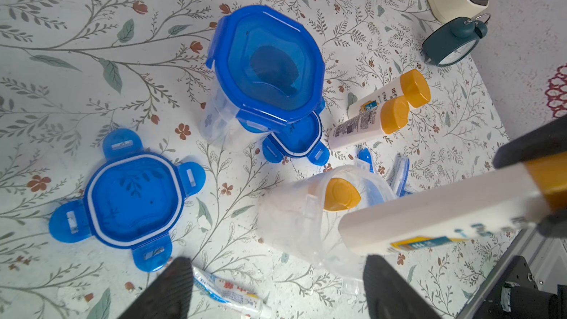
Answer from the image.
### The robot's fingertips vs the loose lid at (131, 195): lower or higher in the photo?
Lower.

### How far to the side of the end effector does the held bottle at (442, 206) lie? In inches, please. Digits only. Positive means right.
3.0

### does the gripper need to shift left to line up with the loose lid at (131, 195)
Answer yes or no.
Yes.

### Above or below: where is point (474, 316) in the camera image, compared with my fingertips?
Below.

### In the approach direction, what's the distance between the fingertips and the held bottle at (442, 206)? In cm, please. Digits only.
2.6

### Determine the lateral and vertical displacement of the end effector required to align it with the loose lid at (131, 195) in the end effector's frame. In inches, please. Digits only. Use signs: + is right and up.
-5.8, -2.8

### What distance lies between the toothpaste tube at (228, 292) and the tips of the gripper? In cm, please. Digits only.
19.1

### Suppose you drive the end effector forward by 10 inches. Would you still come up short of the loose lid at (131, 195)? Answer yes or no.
No.

